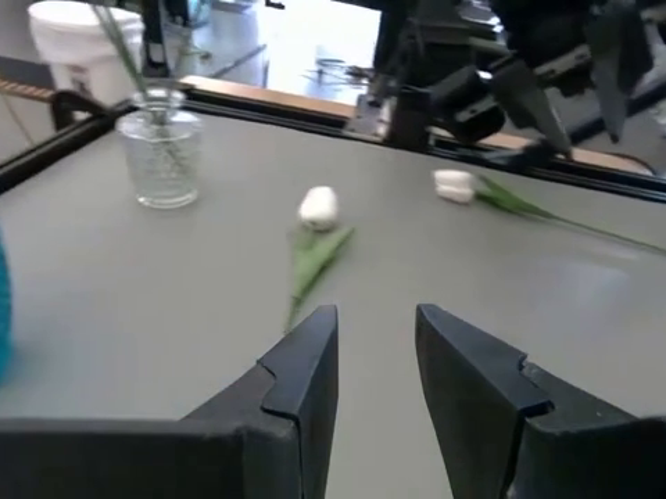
more distant of the surface at <321, 390> / the surface at <382, 228>	surface at <382, 228>
the surface at <507, 108> distance to camera (cm)	33.0
the surface at <279, 64> depth (cm)	363.7
the surface at <645, 65> distance to camera (cm)	28.6
camera-to-surface at <473, 94> distance (cm)	34.4
camera depth of the surface at <77, 412> (cm)	25.4
spatial distance the surface at <321, 390> to the surface at <279, 64> (cm)	389.7
